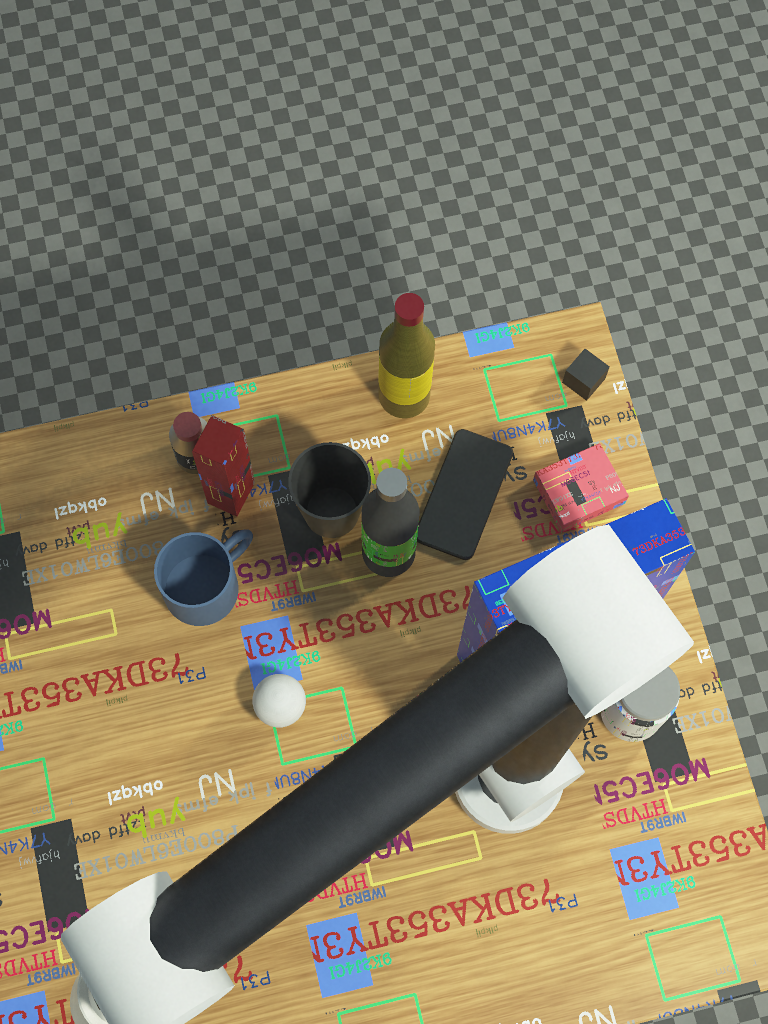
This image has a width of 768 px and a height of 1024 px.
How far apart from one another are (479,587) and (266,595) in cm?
37.1

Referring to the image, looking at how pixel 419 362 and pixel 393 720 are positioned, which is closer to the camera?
pixel 393 720

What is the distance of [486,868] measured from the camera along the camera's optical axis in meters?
1.64

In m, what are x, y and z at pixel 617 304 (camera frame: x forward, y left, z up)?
(2.673, -0.398, 0.354)

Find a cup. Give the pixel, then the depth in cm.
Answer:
[330, 487], 176.9 cm

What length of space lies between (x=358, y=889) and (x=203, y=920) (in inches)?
22.64

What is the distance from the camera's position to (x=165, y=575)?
67.66 inches

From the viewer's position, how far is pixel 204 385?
8.591ft

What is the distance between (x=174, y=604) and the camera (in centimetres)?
165.2

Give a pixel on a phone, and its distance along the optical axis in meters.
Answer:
(464, 494), 1.764 meters

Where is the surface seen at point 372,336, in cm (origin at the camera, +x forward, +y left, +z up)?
(265.0, 1.9, 29.7)

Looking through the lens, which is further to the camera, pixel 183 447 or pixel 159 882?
pixel 183 447

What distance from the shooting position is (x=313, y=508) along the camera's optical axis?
1761 mm

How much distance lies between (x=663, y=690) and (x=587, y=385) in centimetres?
38.2

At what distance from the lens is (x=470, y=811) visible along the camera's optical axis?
162.9 cm

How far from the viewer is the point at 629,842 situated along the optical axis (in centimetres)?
165.2

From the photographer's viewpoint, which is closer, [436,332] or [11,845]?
[11,845]

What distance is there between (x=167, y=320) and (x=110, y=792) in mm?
1174

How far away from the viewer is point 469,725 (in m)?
1.03
